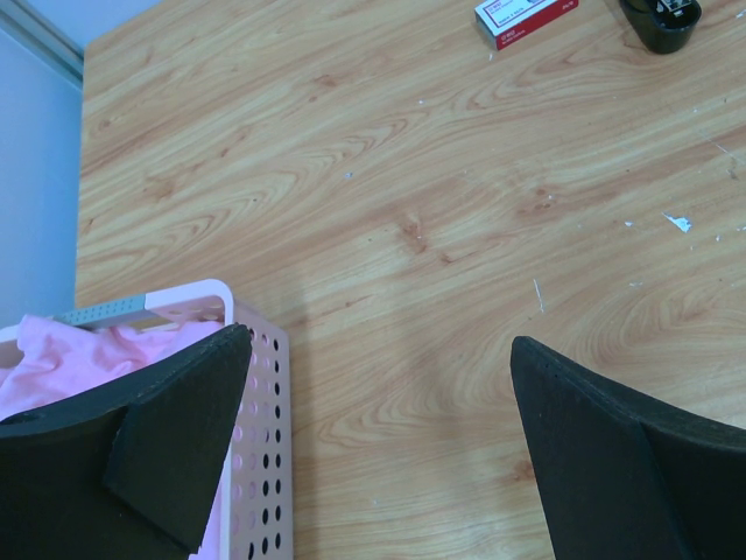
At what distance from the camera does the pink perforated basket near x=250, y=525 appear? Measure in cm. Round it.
24 cm
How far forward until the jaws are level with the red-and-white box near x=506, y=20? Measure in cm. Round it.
30 cm
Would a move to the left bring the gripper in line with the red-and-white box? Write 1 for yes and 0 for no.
0
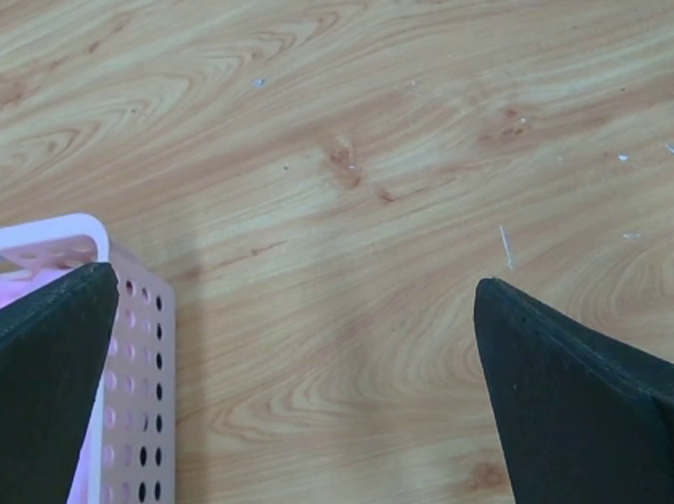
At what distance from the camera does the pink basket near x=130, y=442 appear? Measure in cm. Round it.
27 cm
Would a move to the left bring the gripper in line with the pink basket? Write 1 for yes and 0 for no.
1
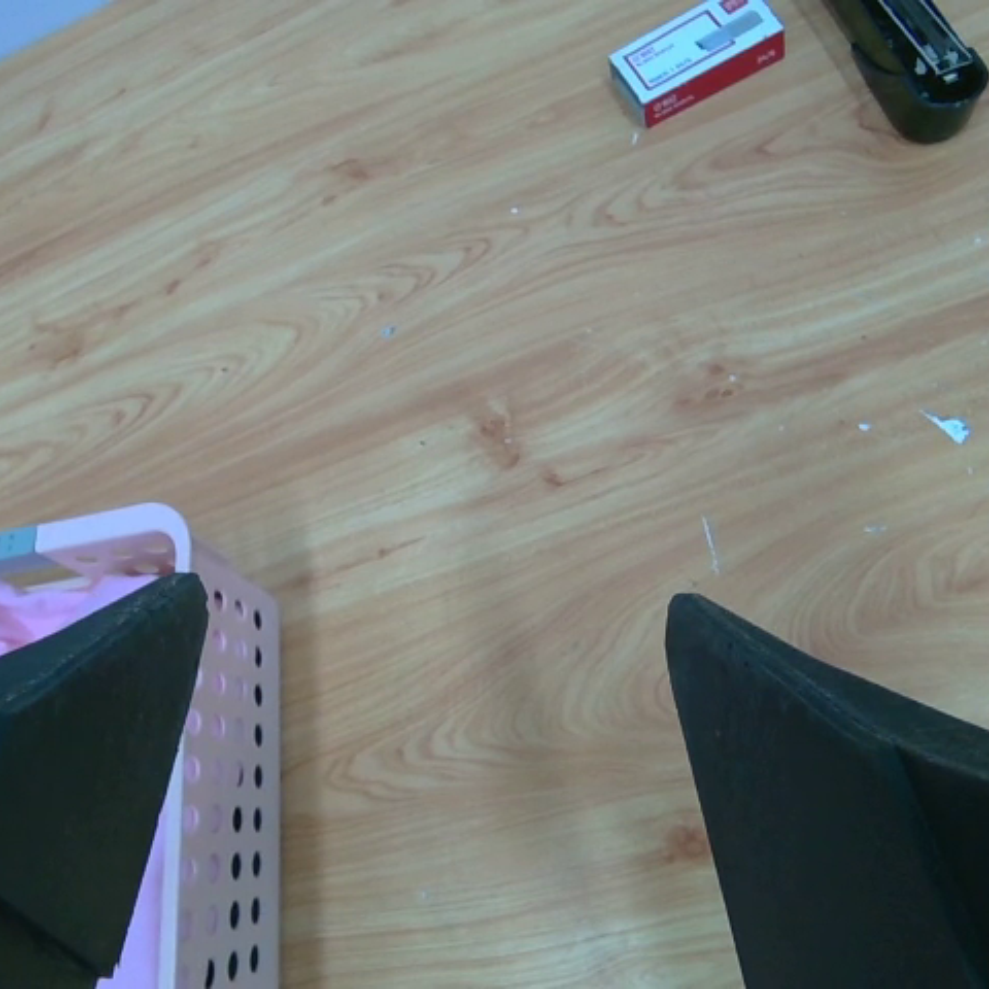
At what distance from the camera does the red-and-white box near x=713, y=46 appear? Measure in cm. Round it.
36 cm
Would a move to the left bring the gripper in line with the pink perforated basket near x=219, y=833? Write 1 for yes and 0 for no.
1
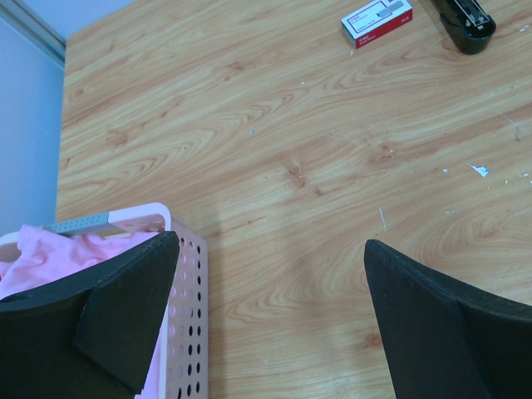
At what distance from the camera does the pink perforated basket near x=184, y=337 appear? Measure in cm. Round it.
26 cm
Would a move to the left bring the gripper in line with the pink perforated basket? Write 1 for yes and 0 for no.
1
